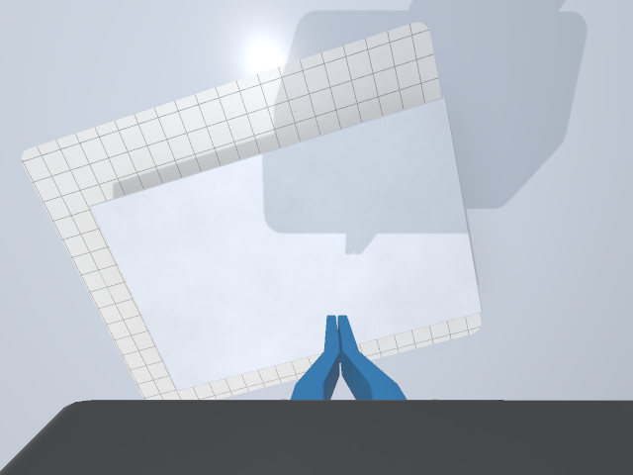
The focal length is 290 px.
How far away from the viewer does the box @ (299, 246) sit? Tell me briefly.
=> 17.6 centimeters, roughly.
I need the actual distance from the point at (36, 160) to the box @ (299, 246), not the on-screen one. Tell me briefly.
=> 17.9 centimeters or so.
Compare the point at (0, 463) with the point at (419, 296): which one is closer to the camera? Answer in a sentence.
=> The point at (419, 296) is in front.
